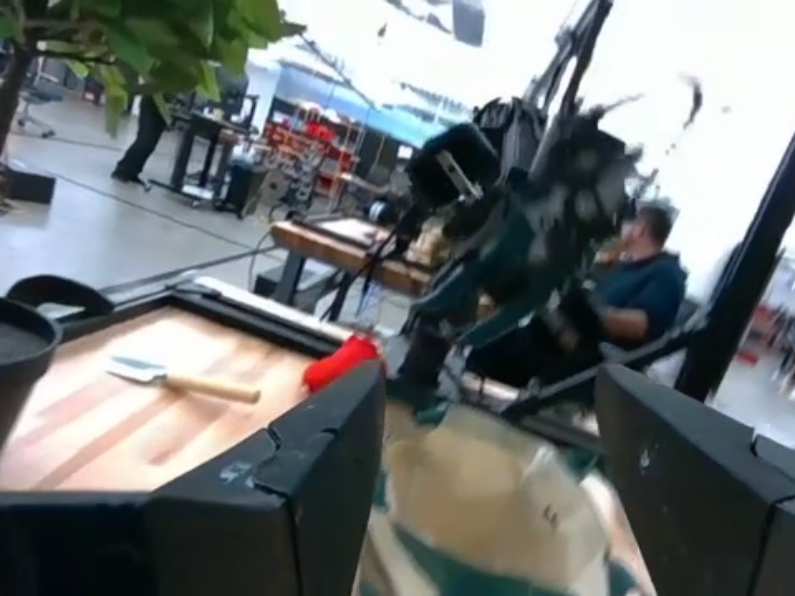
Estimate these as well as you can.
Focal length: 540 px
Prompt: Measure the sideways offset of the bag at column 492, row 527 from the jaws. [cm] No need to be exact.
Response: Just about 2cm right.

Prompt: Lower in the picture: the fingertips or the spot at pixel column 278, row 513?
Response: In the picture, the spot at pixel column 278, row 513 appears lower than the fingertips.

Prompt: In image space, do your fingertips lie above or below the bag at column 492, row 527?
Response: In the picture, the fingertips are above the bag at column 492, row 527.

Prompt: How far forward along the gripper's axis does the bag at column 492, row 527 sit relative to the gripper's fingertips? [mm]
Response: The bag at column 492, row 527: 183mm.

